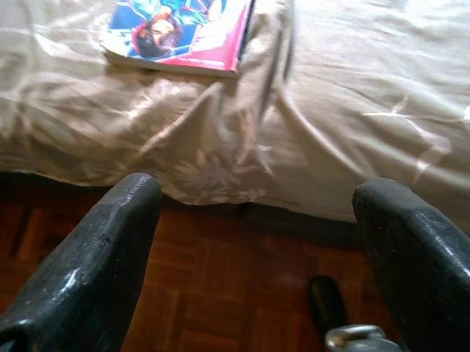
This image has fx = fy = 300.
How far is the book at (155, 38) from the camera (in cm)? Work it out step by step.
Actual size ≈ 15.8 cm
Opposite edges: (103, 38), (243, 38)
Size in the image = 243 − 103 = 140 px
Depth = focal length × actual size ÷ size in the image = 300 × 15.8 ÷ 140 = 33.9 cm
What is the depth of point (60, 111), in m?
0.32
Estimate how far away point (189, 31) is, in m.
0.32
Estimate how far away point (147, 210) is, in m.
0.09
